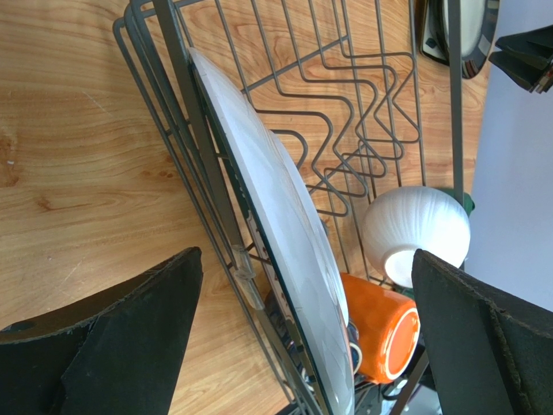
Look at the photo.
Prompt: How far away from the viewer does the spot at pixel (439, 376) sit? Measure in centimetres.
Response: 11.2 cm

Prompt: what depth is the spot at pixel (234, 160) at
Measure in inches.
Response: 4.4 in

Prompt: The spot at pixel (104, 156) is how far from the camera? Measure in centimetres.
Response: 23.1 cm

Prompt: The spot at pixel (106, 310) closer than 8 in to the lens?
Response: yep

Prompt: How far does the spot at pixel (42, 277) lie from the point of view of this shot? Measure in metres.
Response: 0.220 m

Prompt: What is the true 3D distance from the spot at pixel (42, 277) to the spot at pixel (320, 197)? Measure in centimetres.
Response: 25.0 cm

